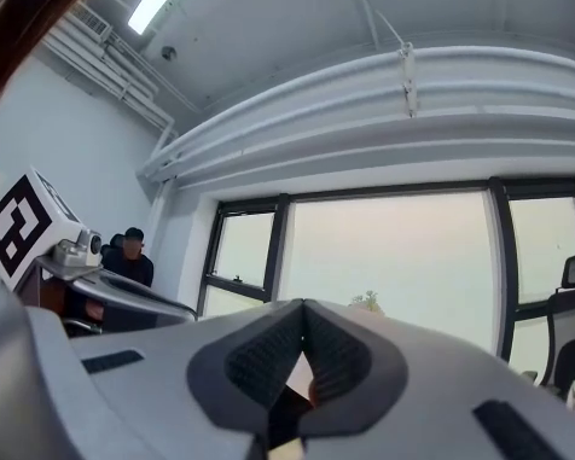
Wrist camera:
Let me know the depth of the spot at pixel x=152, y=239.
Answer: It's roughly 206.9 cm from the lens.
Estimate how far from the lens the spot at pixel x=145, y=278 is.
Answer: The depth is 151.9 cm.
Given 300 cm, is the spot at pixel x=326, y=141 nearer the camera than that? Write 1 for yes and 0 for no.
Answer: 1
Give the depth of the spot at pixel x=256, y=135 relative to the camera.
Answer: About 120.0 cm from the camera.
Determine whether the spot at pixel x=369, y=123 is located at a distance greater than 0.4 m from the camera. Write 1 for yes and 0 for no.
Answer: 1
